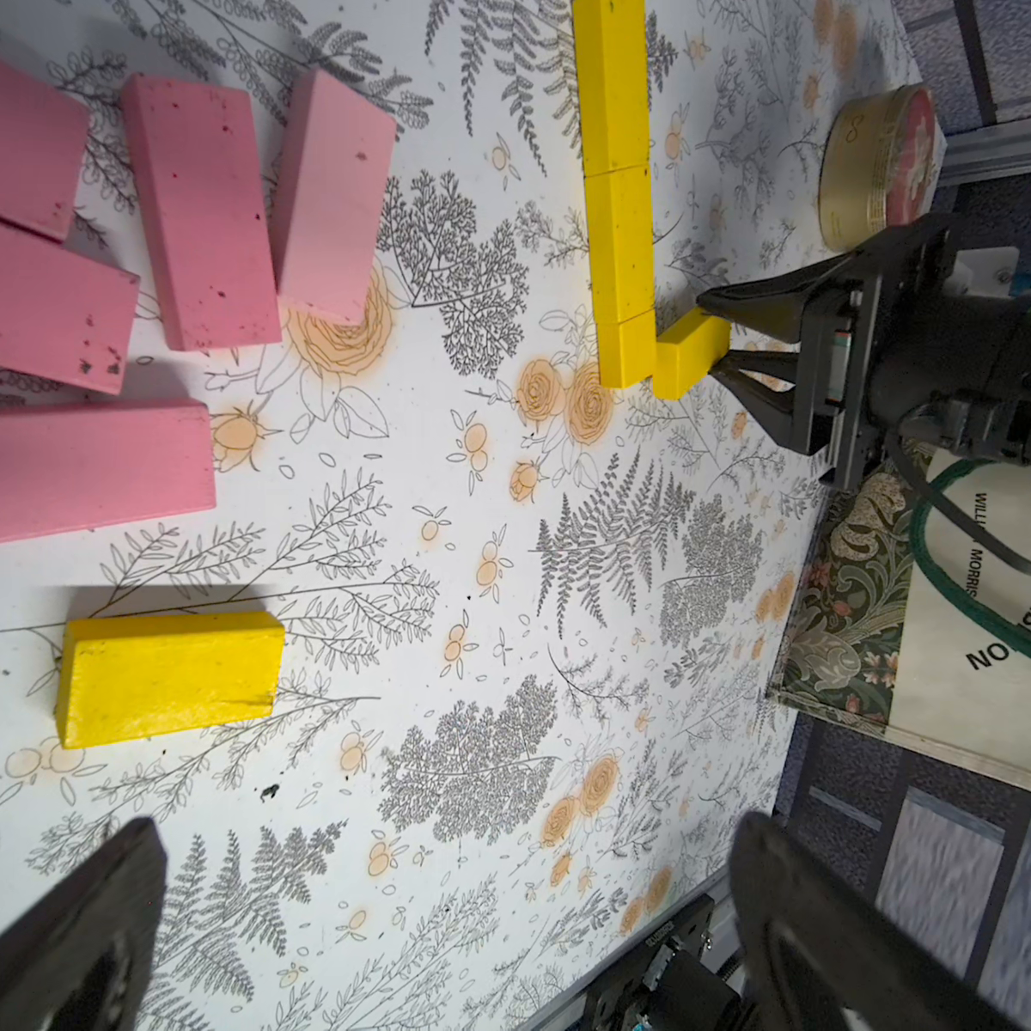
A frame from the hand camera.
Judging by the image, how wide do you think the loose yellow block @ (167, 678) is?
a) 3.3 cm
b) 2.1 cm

a)

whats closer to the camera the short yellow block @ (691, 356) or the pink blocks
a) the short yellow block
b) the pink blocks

b)

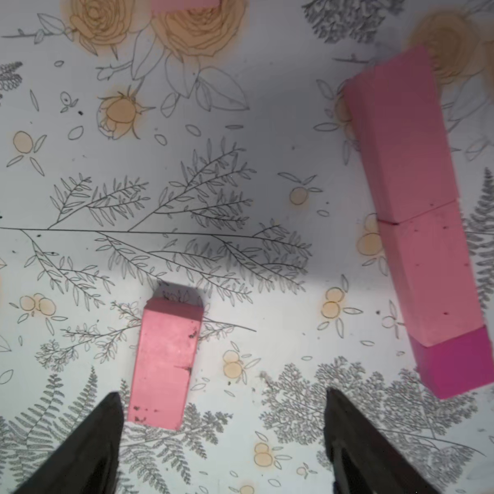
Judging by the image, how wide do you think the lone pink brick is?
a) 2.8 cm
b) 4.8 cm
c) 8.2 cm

a)

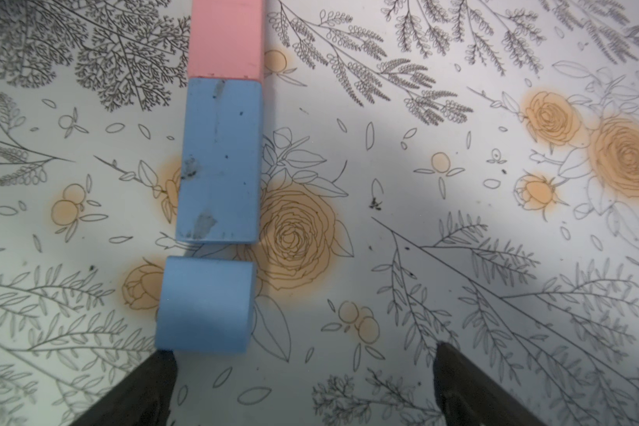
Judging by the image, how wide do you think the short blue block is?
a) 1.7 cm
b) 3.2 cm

b)

